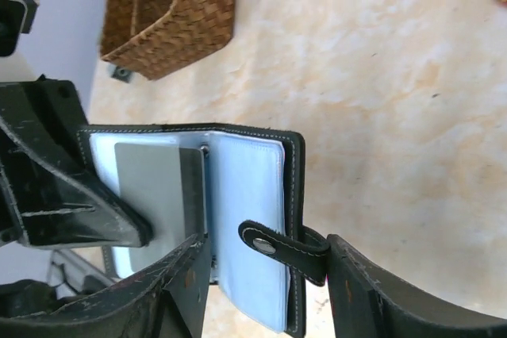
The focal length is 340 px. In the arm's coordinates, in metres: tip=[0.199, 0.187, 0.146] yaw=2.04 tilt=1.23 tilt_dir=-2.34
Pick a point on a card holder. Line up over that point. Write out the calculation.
Card holder: at (292, 142)
Where the gripper would land: (265, 239)
Gap right in the picture ≈ 0.019 m
Gap up in the picture ≈ 0.038 m
Picture right, in the arm's axes = (cos(yaw), sin(yaw)) = (cos(2.04), sin(2.04)) = (-0.452, 0.892)
Picture up, in the arm's axes = (-sin(yaw), cos(yaw)) = (-0.892, -0.452)
Move = gap right * picture right + gap up * picture up = 0.019 * (-0.452, 0.892) + 0.038 * (-0.892, -0.452) = (-0.042, 0.000) m
Goal = tip + move = (0.199, 0.187) + (-0.042, 0.000) = (0.157, 0.187) m
Length of the move = sqrt((-0.042)^2 + 0.000^2) = 0.042 m
Lined up before moving (within 0.02 m)? 0.042 >= 0.02, so no
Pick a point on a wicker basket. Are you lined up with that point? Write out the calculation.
Wicker basket: at (161, 33)
Where the gripper would land: (265, 239)
Gap right in the picture ≈ -0.215 m
Gap up in the picture ≈ 0.247 m
Picture right, in the arm's axes = (cos(yaw), sin(yaw)) = (cos(2.04), sin(2.04)) = (-0.452, 0.892)
Picture up, in the arm's axes = (-sin(yaw), cos(yaw)) = (-0.892, -0.452)
Move = gap right * picture right + gap up * picture up = -0.215 * (-0.452, 0.892) + 0.247 * (-0.892, -0.452) = (-0.123, -0.303) m
Goal = tip + move = (0.199, 0.187) + (-0.123, -0.303) = (0.076, -0.116) m
Length of the move = sqrt((-0.123)^2 + (-0.303)^2) = 0.327 m
Lined up (within 0.02 m)? 0.327 >= 0.02, so no
